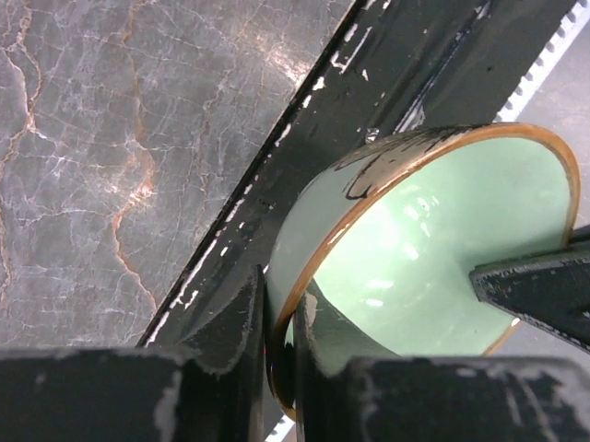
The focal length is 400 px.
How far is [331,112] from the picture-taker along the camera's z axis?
0.786ft

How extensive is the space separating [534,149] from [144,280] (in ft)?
0.695

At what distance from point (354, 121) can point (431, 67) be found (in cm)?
5.8

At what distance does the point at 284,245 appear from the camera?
0.383 feet

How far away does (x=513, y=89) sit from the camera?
0.856 ft

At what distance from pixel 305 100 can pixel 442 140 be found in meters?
0.146

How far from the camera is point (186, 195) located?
23.3 centimetres

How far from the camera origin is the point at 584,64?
0.884 feet

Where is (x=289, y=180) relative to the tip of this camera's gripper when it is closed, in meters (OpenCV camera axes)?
(0.002, -0.044, 0.096)

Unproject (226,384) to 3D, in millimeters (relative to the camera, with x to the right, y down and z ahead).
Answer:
(-8, 18, 44)

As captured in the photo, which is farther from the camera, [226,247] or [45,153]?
[226,247]

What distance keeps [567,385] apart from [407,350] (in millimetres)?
148

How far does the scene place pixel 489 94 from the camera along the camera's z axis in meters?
0.257

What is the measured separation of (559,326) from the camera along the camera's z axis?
150mm

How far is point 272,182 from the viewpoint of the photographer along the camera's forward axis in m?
0.243

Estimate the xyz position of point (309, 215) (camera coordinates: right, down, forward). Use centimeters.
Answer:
(0.4, -0.1, 11.3)

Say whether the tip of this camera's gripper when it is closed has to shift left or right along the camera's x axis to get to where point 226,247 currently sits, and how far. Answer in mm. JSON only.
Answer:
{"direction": "left", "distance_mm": 37}

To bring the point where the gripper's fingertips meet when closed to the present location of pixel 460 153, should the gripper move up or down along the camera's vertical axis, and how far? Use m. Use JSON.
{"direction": "up", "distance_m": 0.043}

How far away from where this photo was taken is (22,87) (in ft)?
0.649

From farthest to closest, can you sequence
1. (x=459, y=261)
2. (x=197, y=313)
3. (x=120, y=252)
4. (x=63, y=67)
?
(x=197, y=313), (x=120, y=252), (x=63, y=67), (x=459, y=261)

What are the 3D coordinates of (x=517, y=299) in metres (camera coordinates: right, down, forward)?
(0.088, 0.031, 0.158)

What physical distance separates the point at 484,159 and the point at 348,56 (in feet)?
0.414

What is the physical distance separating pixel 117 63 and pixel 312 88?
107 millimetres

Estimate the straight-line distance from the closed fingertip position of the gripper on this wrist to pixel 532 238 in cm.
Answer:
9.7

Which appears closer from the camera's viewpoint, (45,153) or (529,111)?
(45,153)

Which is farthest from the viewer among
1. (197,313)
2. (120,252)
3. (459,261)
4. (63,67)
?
(197,313)

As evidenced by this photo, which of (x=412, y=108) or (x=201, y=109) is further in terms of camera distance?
(x=412, y=108)
